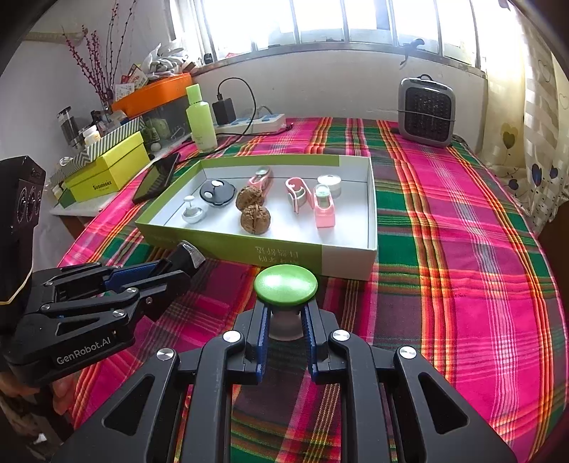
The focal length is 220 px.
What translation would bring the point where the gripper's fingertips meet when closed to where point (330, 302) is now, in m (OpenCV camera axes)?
(0.034, 0.010, 0.024)

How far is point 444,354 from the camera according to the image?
0.104m

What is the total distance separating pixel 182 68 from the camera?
0.478m

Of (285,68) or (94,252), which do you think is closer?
(94,252)

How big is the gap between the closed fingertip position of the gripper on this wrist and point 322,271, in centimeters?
4.7

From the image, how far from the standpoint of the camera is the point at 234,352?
7.4cm

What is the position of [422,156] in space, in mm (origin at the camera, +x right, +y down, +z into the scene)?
(242, -143, 303)

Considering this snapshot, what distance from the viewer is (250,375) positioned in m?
0.066

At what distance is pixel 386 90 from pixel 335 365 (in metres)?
0.662

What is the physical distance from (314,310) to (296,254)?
6.6 cm

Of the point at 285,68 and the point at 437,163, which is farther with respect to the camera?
the point at 285,68

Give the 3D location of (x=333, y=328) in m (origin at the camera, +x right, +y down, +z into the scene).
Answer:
(0.021, 0.038, 0.085)

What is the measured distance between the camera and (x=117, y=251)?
0.237 meters

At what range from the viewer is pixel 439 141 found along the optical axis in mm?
311

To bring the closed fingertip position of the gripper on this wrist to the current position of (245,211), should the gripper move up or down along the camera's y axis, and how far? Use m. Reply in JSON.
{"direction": "up", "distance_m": 0.063}

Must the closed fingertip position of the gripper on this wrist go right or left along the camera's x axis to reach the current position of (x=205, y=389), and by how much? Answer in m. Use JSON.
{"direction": "left", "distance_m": 0.024}

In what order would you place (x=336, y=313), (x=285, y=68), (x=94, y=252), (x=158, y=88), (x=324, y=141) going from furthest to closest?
(x=285, y=68)
(x=158, y=88)
(x=324, y=141)
(x=94, y=252)
(x=336, y=313)

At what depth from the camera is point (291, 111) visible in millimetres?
587

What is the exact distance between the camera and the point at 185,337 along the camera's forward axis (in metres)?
0.146

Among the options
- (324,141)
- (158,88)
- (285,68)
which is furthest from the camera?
(285,68)

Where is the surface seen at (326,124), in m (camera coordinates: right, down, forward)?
(0.102, -0.266, 0.455)

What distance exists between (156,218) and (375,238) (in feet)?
0.782

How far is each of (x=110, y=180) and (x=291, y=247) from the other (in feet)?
1.597

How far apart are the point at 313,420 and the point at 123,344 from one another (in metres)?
0.114

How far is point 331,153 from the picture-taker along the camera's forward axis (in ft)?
1.045

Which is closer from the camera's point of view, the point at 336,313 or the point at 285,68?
the point at 336,313
